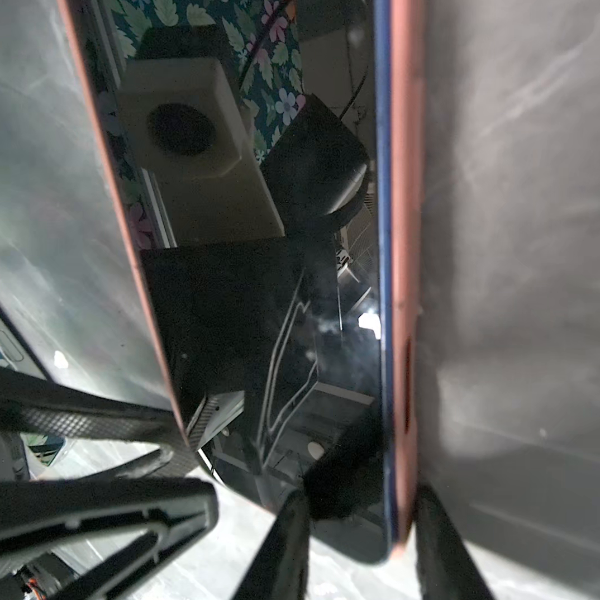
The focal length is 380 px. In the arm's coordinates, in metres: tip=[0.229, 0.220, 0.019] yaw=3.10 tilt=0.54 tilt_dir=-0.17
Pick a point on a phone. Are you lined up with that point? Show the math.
Phone: pixel (316, 387)
Going straight down, the gripper lands at: (352, 507)
Offset right in the picture: about -0.010 m
Offset up in the picture: about 0.030 m
Picture right, in the arm's axes = (cos(yaw), sin(yaw)) = (cos(3.10), sin(3.10)) = (-0.999, 0.042)
Picture up, in the arm's axes = (-sin(yaw), cos(yaw)) = (-0.042, -0.999)
Move = offset right * picture right + offset up * picture up = -0.010 * (-0.999, 0.042) + 0.030 * (-0.042, -0.999) = (0.009, -0.030) m
Target = tip + move = (0.229, 0.220) + (0.009, -0.030) = (0.238, 0.190) m
Distance to move = sqrt(0.009^2 + (-0.030)^2) = 0.031 m
Lined up (within 0.02 m)? 0.031 >= 0.02, so no
